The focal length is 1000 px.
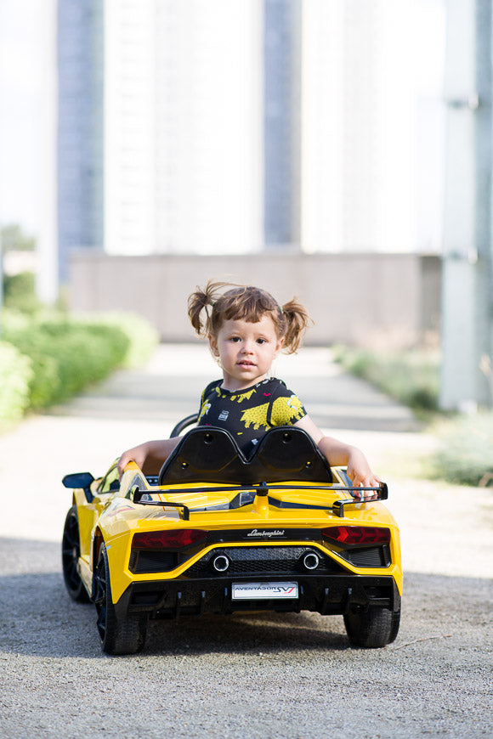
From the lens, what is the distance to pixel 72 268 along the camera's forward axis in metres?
46.5

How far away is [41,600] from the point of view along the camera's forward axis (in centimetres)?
565

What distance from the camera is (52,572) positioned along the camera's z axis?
6.42 meters

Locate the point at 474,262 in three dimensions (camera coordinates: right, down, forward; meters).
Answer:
(3.50, -1.63, 15.31)

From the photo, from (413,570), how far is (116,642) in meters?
2.74

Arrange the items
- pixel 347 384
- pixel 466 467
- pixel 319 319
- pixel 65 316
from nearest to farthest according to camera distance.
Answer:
pixel 466 467, pixel 347 384, pixel 65 316, pixel 319 319

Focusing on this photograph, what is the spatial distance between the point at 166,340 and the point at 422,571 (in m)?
39.0

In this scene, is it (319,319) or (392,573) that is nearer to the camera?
(392,573)

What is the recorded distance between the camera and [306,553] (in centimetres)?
416

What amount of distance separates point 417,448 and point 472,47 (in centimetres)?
685

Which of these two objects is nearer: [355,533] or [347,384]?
[355,533]

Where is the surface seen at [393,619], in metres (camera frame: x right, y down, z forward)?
(0.66, 1.12, 4.47)

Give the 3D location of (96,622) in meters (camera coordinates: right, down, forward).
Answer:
(-0.75, 1.27, 5.02)

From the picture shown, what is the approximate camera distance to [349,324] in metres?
43.3

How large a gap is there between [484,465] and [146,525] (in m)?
6.45

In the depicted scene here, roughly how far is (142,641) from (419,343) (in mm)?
25063

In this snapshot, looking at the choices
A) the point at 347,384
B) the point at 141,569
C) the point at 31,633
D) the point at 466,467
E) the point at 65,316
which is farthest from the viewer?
the point at 65,316

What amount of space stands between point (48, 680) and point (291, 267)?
134 feet

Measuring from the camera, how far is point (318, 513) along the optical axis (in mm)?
4262

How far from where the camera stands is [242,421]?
183 inches

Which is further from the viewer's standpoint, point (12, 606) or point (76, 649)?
point (12, 606)

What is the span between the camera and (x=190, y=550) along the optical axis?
409 cm

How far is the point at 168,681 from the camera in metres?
4.09
